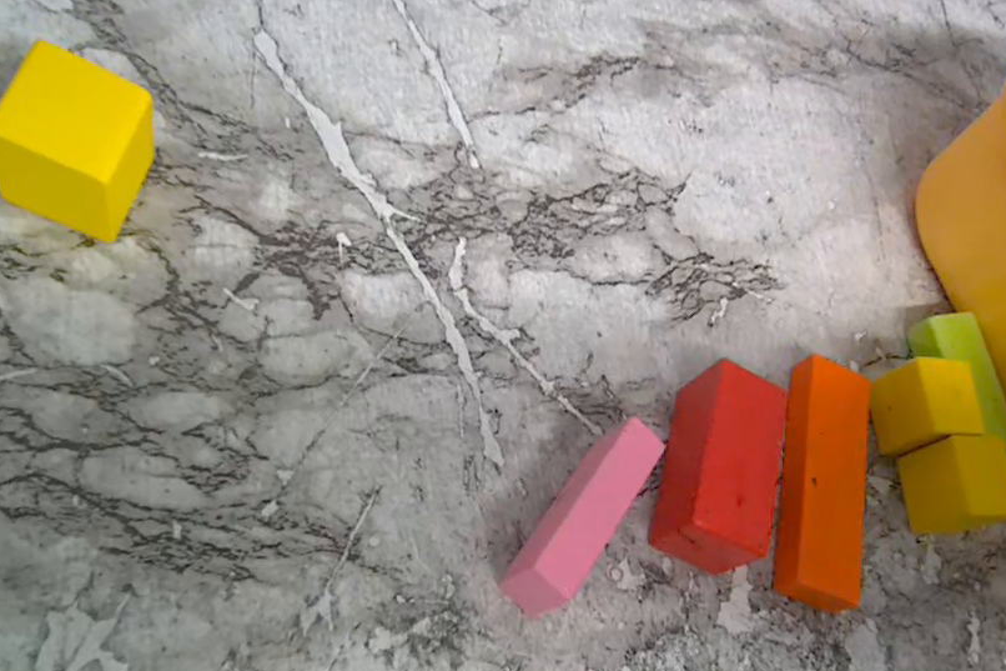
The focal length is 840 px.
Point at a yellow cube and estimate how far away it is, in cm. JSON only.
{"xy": [71, 118], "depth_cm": 20.9}
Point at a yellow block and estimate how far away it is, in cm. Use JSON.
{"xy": [954, 477], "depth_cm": 31.5}
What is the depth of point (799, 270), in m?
0.347
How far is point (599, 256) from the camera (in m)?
0.305
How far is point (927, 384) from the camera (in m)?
0.318
